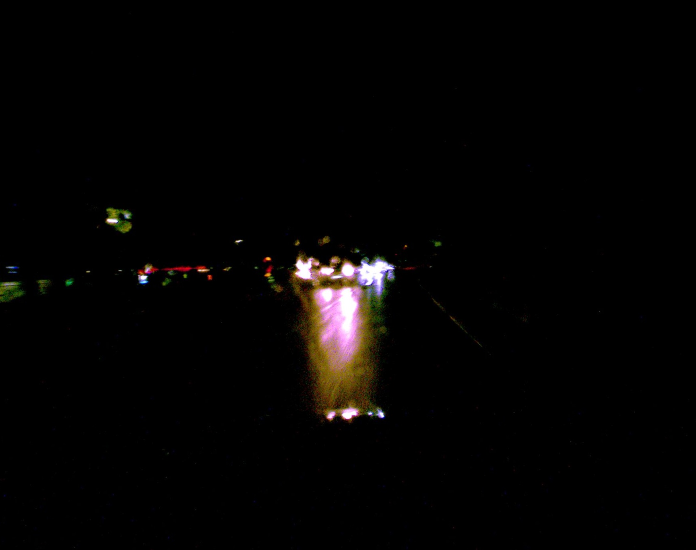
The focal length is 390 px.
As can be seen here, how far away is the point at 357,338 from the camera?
7.86 metres

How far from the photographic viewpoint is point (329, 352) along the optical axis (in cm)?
684

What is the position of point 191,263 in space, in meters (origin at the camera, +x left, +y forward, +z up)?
(23.86, 61.55, 1.85)

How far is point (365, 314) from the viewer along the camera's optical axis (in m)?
11.2

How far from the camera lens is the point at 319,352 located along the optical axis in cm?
685

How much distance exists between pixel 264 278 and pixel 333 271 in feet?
19.1

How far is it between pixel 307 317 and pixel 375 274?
3959cm

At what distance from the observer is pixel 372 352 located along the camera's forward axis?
682 centimetres

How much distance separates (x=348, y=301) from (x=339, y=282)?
11688 mm

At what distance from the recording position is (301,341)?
7745 millimetres

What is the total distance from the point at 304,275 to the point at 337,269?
14624 mm

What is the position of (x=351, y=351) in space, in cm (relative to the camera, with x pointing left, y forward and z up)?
(-5, 684, -131)

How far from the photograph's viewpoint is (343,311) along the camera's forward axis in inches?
469

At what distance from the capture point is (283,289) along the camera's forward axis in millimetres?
20992

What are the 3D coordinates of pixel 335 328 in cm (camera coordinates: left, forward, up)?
(28, 908, -122)

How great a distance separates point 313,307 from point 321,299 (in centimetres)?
236

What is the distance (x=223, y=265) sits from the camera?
7250cm
